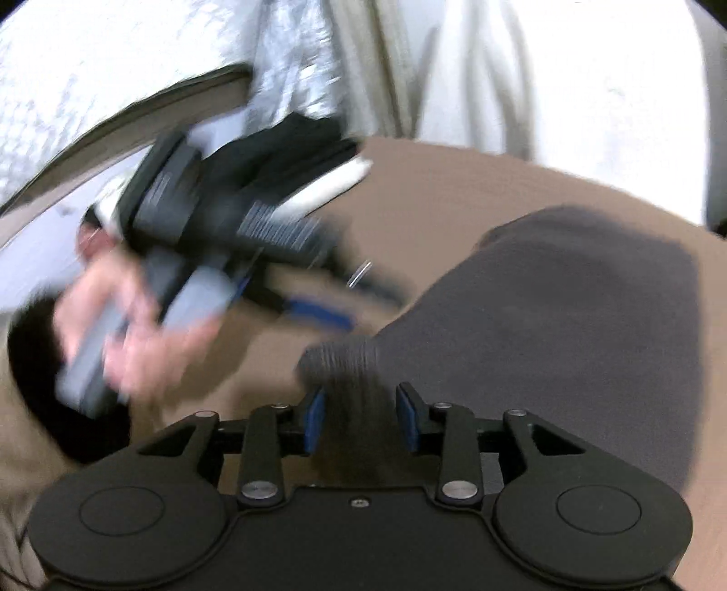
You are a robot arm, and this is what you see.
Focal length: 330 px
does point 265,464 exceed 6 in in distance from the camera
no
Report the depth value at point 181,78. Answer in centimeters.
84.3 cm
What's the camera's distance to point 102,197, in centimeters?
74.6 cm
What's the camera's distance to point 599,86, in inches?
18.2 in
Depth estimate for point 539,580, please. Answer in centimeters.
3.4 cm
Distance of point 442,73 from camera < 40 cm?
no
